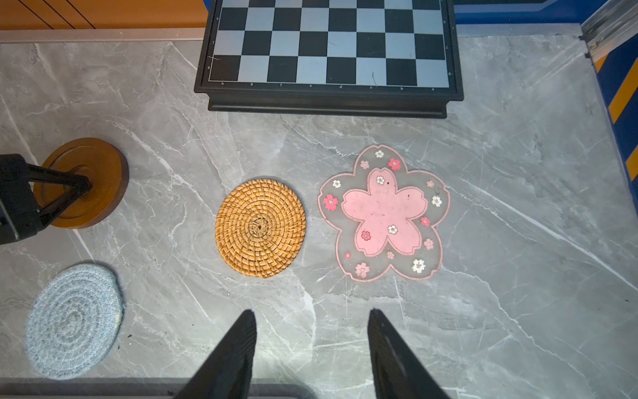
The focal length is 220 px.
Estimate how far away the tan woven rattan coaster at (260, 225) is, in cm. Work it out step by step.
Physical span ≈ 10.5 cm
Opposite edges: (219, 210), (301, 246)
Apparent span = √((301 - 219)² + (246 - 210)²) = 90 px
Depth = focal length × physical span / apparent span = 220 × 10.5 / 90 = 25.7 cm
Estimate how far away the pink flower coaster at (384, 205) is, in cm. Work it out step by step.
Physical span ≈ 14.2 cm
Opposite edges: (382, 145), (386, 271)
Apparent span = √((386 - 382)² + (271 - 145)²) = 126 px
Depth = focal length × physical span / apparent span = 220 × 14.2 / 126 = 24.8 cm
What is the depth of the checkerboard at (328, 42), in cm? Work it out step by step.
Physical span ≈ 29.2 cm
Opposite edges: (211, 42), (446, 44)
Apparent span = √((446 - 211)² + (44 - 42)²) = 235 px
Depth = focal length × physical span / apparent span = 220 × 29.2 / 235 = 27.3 cm
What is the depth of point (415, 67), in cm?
26.7
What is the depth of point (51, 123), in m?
0.308
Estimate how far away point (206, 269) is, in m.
0.258
